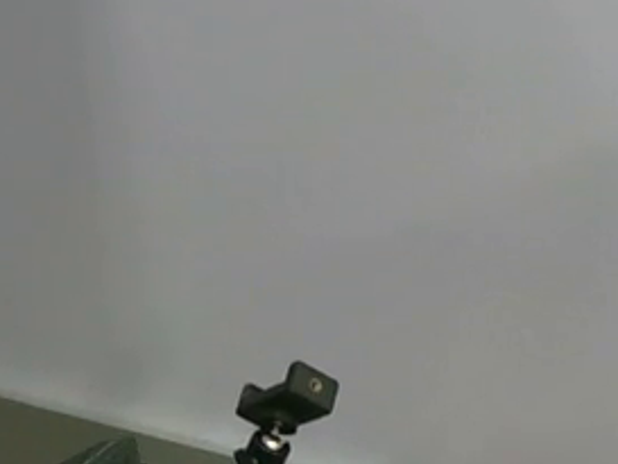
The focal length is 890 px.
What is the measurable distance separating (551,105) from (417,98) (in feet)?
0.378

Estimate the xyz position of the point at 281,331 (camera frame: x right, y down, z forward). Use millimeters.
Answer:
(-24, 92, 815)

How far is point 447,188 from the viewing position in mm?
774

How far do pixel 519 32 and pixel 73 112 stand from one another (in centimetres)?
36.0

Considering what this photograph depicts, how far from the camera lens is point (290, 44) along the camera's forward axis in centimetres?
71.9

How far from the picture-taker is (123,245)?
773 millimetres

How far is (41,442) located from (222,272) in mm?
209

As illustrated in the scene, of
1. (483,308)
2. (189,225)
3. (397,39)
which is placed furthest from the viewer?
(483,308)

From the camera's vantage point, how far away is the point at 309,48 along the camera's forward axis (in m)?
0.720

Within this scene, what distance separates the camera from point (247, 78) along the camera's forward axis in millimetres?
727

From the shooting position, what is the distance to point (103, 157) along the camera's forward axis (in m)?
0.743

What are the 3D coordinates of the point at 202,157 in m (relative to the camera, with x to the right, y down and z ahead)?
(-0.086, -0.059, 0.748)

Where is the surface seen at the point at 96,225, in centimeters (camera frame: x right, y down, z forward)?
(-17.7, -0.4, 76.5)

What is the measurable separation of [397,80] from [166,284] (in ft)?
0.867

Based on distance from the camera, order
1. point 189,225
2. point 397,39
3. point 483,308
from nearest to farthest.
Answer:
point 397,39
point 189,225
point 483,308

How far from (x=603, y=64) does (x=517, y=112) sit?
0.081 meters

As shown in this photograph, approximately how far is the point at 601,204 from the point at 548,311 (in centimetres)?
11.2

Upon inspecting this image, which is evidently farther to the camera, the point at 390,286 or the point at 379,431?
the point at 379,431

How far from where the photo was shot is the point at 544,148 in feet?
2.508

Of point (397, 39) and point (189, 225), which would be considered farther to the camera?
point (189, 225)

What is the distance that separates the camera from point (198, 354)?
81.8 cm

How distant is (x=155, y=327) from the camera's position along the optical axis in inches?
31.63

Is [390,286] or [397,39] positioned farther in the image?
[390,286]
